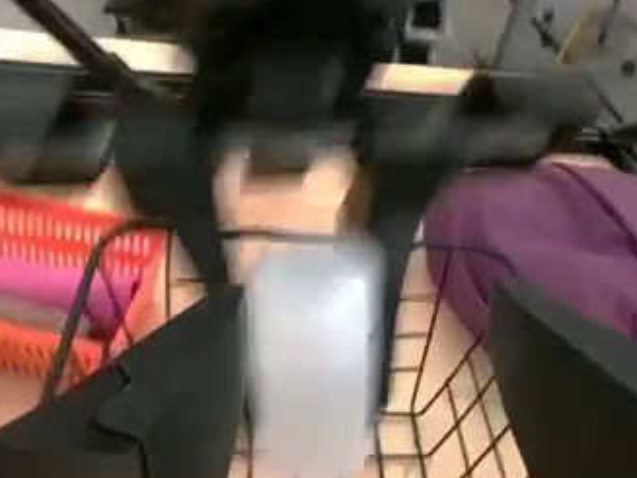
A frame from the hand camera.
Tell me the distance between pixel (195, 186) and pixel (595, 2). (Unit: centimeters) That's roughly 365.2 cm.
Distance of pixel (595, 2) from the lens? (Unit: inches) 128.4 in from the camera.
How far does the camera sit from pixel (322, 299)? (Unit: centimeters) That's 14.1 cm.
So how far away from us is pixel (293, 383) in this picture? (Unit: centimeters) Roughly 14.5 cm.
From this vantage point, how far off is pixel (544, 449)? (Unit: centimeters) Approximately 8.8 cm.
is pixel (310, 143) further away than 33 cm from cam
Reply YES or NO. NO
